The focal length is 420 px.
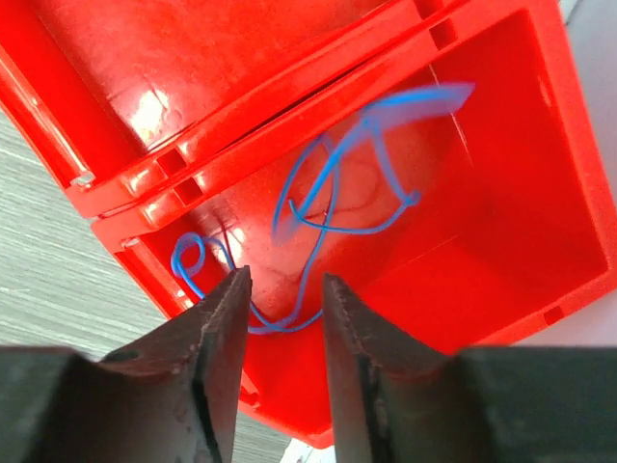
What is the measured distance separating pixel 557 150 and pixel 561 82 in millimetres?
25

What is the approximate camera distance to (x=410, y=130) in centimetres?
21.1

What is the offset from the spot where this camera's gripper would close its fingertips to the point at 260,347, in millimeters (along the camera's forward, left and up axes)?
(70, 16, -44)

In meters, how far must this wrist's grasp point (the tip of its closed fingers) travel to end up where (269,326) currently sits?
0.090

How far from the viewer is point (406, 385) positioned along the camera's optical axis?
46 mm

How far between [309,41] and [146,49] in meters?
0.074

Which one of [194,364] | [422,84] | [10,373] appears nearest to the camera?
[10,373]

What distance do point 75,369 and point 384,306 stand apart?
18.6 cm

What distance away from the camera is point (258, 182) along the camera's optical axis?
20.8 centimetres

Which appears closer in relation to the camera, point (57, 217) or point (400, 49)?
point (400, 49)

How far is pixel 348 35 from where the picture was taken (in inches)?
4.72

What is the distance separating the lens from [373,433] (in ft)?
0.199

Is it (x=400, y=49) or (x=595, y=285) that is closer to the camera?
(x=400, y=49)

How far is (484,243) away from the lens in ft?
0.679

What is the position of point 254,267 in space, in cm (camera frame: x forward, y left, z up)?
(22.2, 2.9, -1.9)

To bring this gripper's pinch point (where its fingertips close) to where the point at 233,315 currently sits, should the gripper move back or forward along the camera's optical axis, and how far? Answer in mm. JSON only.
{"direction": "back", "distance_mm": 41}

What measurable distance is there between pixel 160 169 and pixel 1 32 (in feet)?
0.278

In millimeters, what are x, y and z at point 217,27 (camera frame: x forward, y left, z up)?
(183, 41, 91)

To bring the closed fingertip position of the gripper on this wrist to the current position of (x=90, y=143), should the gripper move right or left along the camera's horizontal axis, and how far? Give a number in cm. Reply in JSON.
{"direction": "left", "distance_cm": 7.9}

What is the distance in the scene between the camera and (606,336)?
0.528 ft

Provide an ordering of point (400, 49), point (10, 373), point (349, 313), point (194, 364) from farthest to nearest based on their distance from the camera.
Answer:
1. point (400, 49)
2. point (349, 313)
3. point (194, 364)
4. point (10, 373)

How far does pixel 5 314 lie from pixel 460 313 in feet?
0.754

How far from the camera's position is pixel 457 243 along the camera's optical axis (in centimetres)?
22.2

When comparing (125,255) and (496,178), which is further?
(496,178)

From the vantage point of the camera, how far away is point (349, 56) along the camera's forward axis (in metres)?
0.121

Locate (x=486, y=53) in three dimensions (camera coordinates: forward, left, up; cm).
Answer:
(15.5, -6.5, 6.5)

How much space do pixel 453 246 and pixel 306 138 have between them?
0.127 meters
